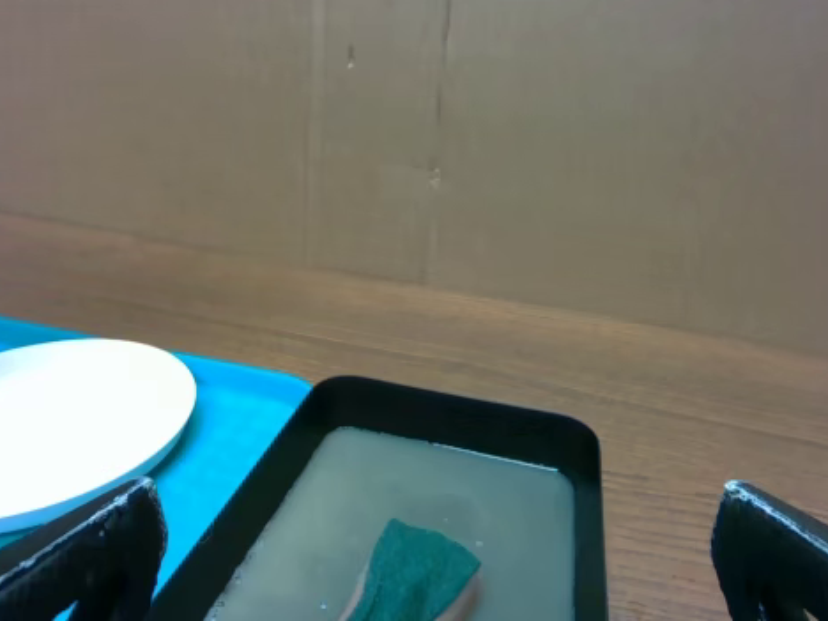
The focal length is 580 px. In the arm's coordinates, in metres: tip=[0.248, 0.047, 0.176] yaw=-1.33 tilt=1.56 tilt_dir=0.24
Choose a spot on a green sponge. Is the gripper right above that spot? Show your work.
Green sponge: pixel (423, 568)
Going straight down, the gripper lands: below the image
Gap right in the image: about 0.008 m
Gap up in the image: about 0.137 m
Image right, in the arm's axes = (cos(yaw), sin(yaw)) = (cos(-1.33), sin(-1.33)) = (0.238, -0.971)
Image up, in the arm's axes = (-sin(yaw), cos(yaw)) = (0.971, 0.238)
Move = gap right * image right + gap up * image up = 0.008 * (0.238, -0.971) + 0.137 * (0.971, 0.238) = (0.135, 0.025) m
New position = tip + move = (0.248, 0.047) + (0.135, 0.025) = (0.383, 0.072) m
Distance to move = sqrt(0.135^2 + 0.025^2) = 0.137 m
Lined up (within 0.02 m)? 0.137 >= 0.02, so no
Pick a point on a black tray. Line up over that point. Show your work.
Black tray: pixel (540, 437)
Going straight down, the gripper lands: below the image
Gap right in the image: about 0.081 m
Gap up in the image: about 0.231 m
Image right, in the arm's axes = (cos(yaw), sin(yaw)) = (cos(-1.33), sin(-1.33)) = (0.238, -0.971)
Image up, in the arm's axes = (-sin(yaw), cos(yaw)) = (0.971, 0.238)
Move = gap right * image right + gap up * image up = 0.081 * (0.238, -0.971) + 0.231 * (0.971, 0.238) = (0.244, -0.024) m
New position = tip + move = (0.248, 0.047) + (0.244, -0.024) = (0.492, 0.023) m
Distance to move = sqrt(0.244^2 + (-0.024)^2) = 0.245 m
Lined up before the move (within 0.02 m)? 0.245 >= 0.02, so no
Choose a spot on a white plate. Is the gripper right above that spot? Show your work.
White plate: pixel (53, 418)
Going straight down, the gripper lands: below the image
Gap right in the image: about -0.245 m
Gap up in the image: about 0.241 m
Image right, in the arm's axes = (cos(yaw), sin(yaw)) = (cos(-1.33), sin(-1.33)) = (0.238, -0.971)
Image up, in the arm's axes = (-sin(yaw), cos(yaw)) = (0.971, 0.238)
Move = gap right * image right + gap up * image up = -0.245 * (0.238, -0.971) + 0.241 * (0.971, 0.238) = (0.176, 0.295) m
New position = tip + move = (0.248, 0.047) + (0.176, 0.295) = (0.424, 0.342) m
Distance to move = sqrt(0.176^2 + 0.295^2) = 0.344 m
Lined up (within 0.02 m)? 0.344 >= 0.02, so no
